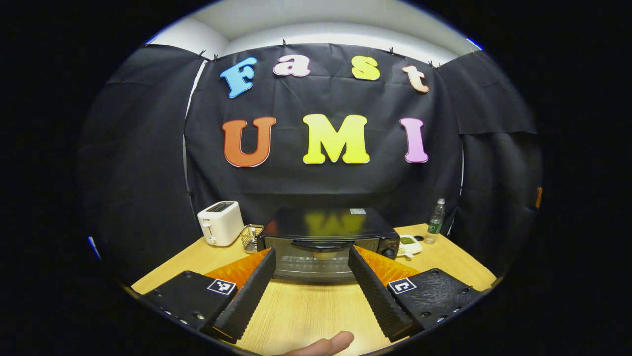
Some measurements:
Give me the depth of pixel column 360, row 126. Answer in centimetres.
72.2 cm
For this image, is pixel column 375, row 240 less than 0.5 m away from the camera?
yes
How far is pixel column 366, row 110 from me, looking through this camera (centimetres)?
72.8 cm
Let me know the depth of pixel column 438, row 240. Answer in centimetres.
45.6 cm
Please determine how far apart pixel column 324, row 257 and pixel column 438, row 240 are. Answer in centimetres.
51.9 cm
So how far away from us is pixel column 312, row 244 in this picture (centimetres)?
28.2 cm
